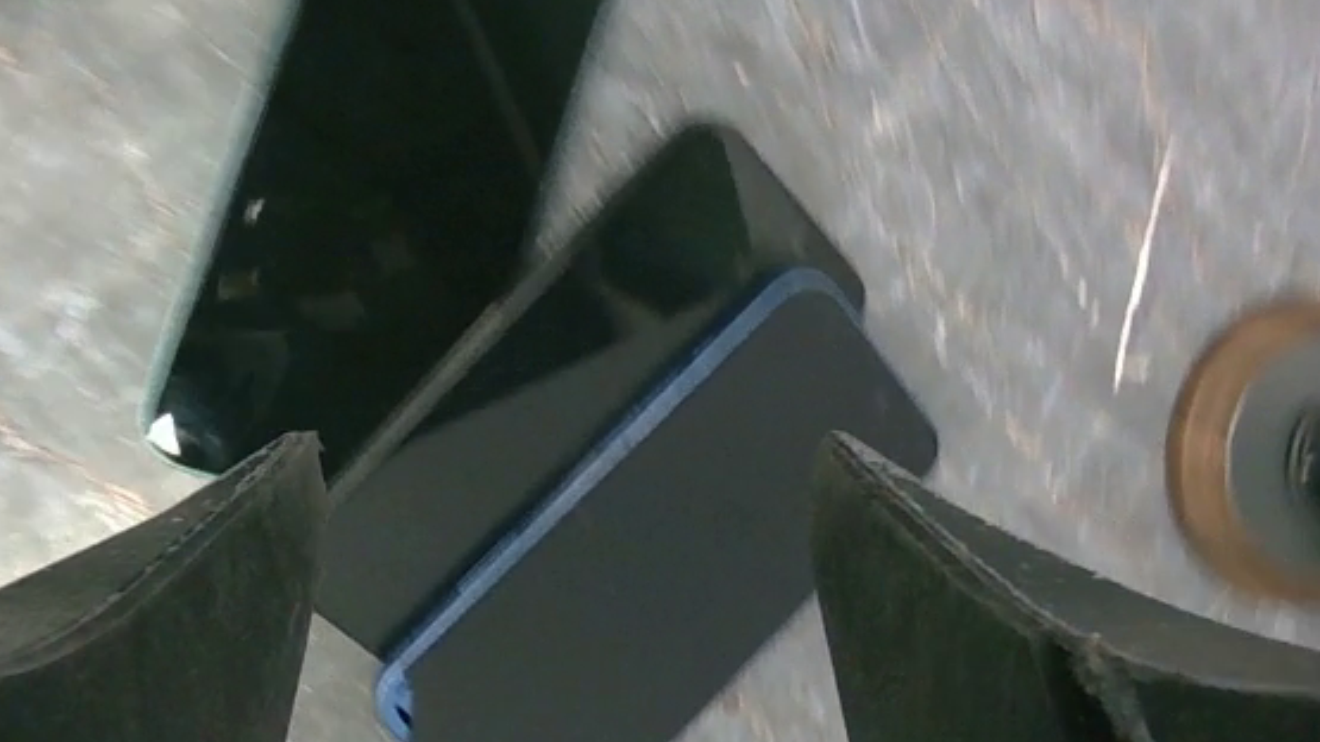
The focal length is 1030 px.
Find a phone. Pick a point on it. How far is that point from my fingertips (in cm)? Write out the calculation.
Where the fingertips would meet: pixel (564, 452), depth ≈ 15.0 cm
Phone: pixel (381, 212), depth ≈ 23.6 cm
Ahead = object depth - fingertip depth = 23.6 - 15.0 = 8.6 cm
Right of the fingertips ≈ -4.3 cm
Down from the fingertips ≈ -4.5 cm
Total distance = √(ahead² + right² + down²) = √(8.6² + (-4.3)² + (-4.5)²) = 10.6 cm
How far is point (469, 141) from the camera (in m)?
0.239
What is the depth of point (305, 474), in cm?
13.7
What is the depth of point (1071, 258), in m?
0.282
